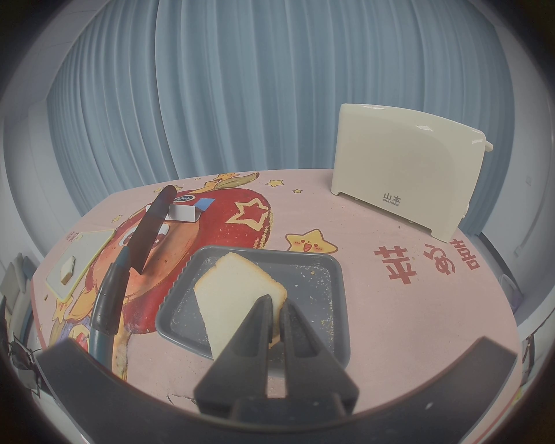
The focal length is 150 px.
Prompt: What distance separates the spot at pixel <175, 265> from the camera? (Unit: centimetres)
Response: 16.0 centimetres.

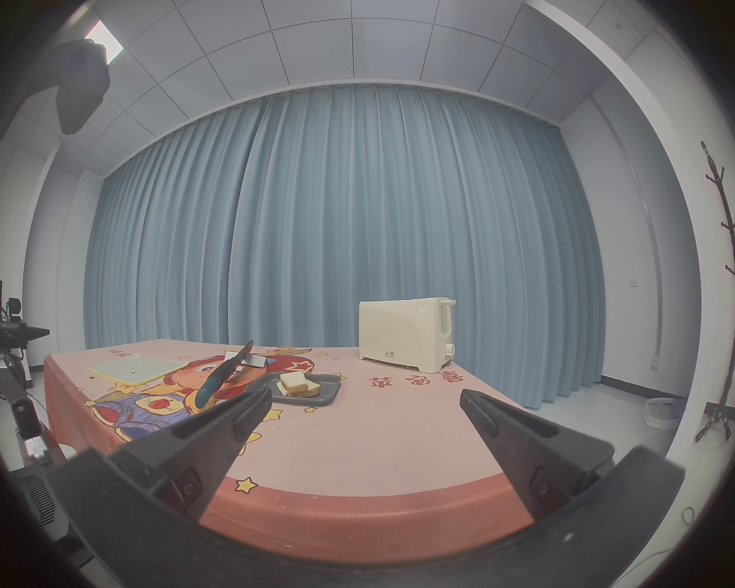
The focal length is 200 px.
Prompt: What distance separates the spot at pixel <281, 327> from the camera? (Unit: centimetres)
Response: 119.4 centimetres.

